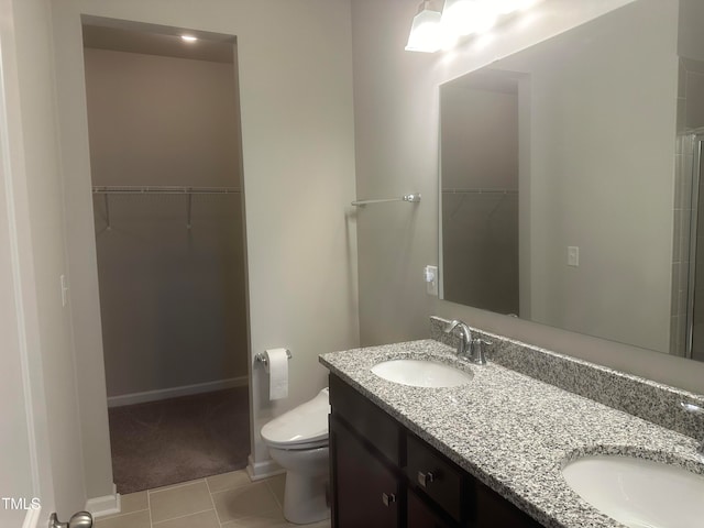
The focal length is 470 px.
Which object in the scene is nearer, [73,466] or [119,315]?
[73,466]

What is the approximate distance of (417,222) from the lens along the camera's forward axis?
7.02 ft

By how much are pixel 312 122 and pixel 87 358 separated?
64.5 inches

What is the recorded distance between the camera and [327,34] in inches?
101

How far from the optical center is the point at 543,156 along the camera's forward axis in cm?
152

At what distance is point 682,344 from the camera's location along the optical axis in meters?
1.14

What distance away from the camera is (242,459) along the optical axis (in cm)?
276

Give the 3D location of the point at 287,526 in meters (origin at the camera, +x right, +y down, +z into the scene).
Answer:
(-0.29, 1.20, 2.15)

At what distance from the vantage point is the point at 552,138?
1475mm

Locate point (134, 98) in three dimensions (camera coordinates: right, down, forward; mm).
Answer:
(-1590, -1212, 3441)

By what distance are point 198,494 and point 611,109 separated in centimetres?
246

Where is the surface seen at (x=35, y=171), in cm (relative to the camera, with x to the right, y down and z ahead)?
(-101, -30, 150)

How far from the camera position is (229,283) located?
3844mm

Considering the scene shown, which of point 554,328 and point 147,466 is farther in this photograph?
point 147,466

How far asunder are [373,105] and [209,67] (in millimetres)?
1830

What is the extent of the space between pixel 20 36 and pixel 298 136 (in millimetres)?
1349

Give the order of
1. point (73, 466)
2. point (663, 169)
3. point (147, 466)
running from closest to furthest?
point (663, 169), point (73, 466), point (147, 466)

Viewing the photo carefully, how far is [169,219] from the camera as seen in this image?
362 centimetres

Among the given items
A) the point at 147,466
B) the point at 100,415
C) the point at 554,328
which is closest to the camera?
the point at 554,328

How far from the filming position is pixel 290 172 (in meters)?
2.53

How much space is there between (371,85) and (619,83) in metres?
1.43

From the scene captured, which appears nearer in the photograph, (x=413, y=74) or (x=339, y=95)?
(x=413, y=74)

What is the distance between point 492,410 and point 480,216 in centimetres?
82
